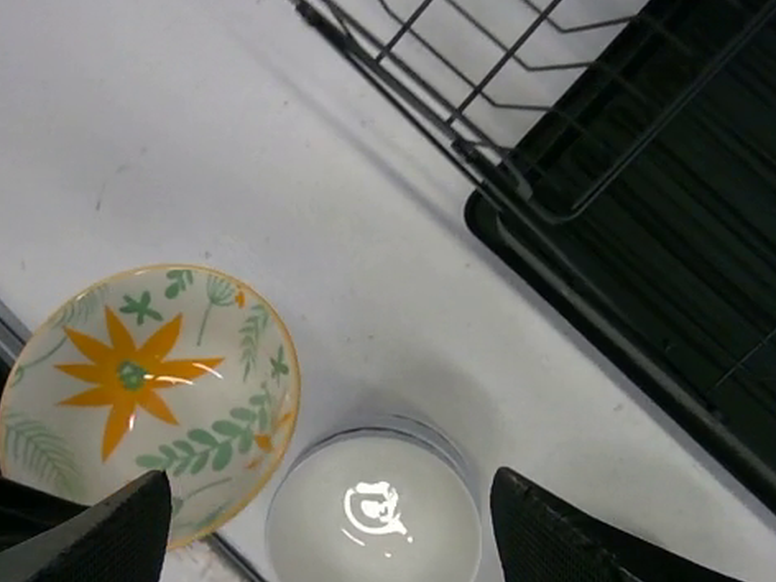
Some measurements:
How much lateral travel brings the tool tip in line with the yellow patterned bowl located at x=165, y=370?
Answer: left by 7.6 cm
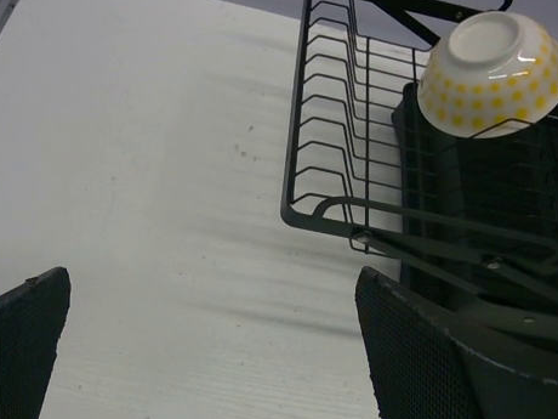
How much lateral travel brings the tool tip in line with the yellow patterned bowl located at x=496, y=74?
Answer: right by 21.8 cm
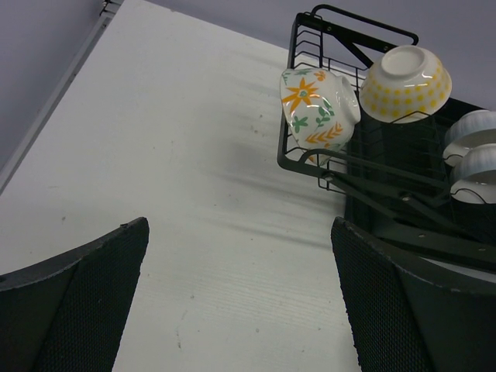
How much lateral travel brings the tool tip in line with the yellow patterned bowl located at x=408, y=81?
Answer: right by 21.0 cm
